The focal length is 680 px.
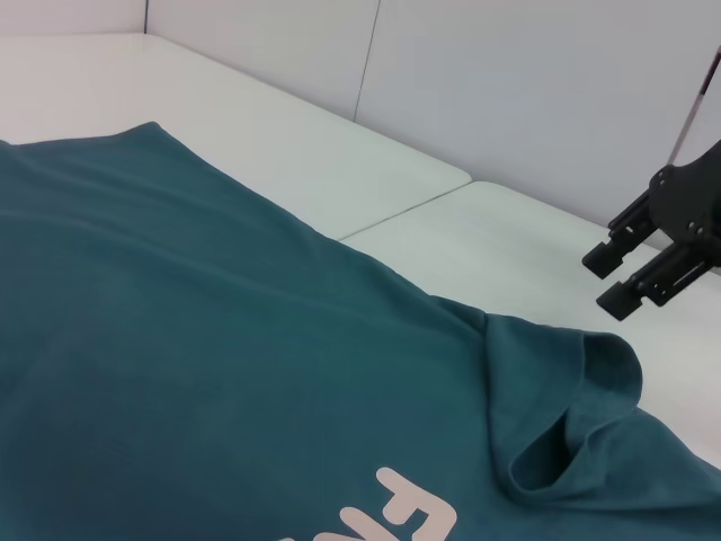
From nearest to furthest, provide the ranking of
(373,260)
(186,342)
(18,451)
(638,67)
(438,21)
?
(18,451) < (186,342) < (373,260) < (638,67) < (438,21)

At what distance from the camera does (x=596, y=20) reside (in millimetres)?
686

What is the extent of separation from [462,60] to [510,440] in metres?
0.51

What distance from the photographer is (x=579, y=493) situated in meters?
0.37

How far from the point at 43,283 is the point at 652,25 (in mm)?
583

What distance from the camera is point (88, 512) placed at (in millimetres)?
301

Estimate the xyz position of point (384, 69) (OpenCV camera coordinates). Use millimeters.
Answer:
(38, -250, 834)

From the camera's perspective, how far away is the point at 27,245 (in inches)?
18.51

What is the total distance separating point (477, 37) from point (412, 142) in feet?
0.47

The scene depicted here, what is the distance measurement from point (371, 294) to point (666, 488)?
22.6cm

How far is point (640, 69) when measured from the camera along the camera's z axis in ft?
2.23

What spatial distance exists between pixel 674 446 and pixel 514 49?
475mm

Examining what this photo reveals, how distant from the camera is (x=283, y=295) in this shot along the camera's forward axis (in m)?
0.48

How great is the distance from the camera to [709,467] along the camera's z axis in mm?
415

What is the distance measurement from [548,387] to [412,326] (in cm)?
9.9

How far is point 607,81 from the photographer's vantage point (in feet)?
2.29

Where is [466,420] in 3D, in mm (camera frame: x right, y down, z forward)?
(67, 86, 404)

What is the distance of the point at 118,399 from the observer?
0.36m

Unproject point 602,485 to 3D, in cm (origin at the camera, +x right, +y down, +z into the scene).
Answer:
(13.5, 11.4, 37.6)

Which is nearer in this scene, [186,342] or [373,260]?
[186,342]

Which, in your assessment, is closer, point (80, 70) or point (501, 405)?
point (501, 405)

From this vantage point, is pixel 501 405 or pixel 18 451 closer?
pixel 18 451

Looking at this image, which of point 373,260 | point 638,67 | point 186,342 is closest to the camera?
point 186,342
